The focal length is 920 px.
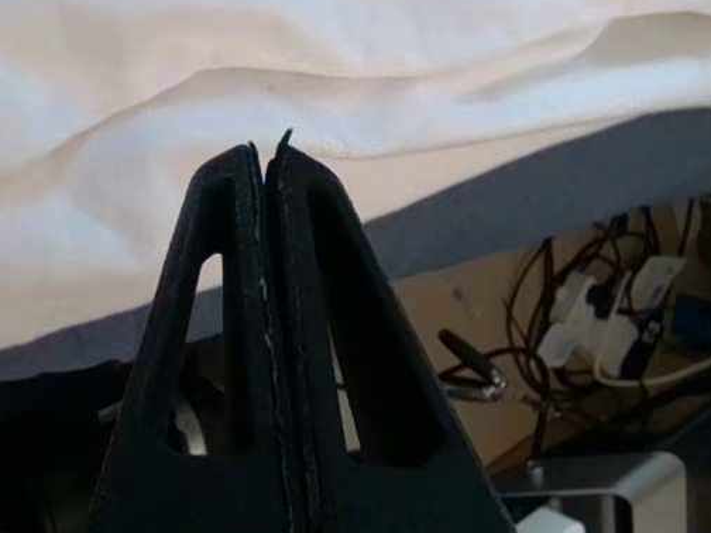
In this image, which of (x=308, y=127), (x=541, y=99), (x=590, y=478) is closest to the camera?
(x=308, y=127)

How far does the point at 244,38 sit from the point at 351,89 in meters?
0.04

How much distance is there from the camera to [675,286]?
148.1 centimetres

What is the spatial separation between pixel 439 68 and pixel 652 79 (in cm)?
10.6

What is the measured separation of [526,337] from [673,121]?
2.825ft

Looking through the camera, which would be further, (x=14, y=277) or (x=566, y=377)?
(x=566, y=377)

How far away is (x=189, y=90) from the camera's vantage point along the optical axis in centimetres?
22.5

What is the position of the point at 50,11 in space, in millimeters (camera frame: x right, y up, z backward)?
(-66, 56, -189)

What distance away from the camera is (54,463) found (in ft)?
2.30

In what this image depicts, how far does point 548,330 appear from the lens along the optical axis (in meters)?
1.30

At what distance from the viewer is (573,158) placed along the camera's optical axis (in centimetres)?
39.5

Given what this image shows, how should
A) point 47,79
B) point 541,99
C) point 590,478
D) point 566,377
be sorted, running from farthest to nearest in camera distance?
point 566,377 > point 590,478 > point 541,99 > point 47,79

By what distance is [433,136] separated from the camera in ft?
0.92

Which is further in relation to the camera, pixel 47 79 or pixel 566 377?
pixel 566 377

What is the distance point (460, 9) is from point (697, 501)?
1.284 feet

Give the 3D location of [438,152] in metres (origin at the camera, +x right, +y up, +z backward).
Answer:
(0.025, 0.037, -0.303)

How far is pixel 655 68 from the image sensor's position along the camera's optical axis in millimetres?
343

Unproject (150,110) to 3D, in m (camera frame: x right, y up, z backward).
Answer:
(-0.050, 0.038, -0.217)

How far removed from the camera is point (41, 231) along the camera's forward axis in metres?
0.20

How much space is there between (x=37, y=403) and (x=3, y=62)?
0.54m

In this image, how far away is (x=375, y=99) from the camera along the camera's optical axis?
26.6 cm

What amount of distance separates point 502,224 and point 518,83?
0.10 m

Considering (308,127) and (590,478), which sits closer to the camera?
(308,127)
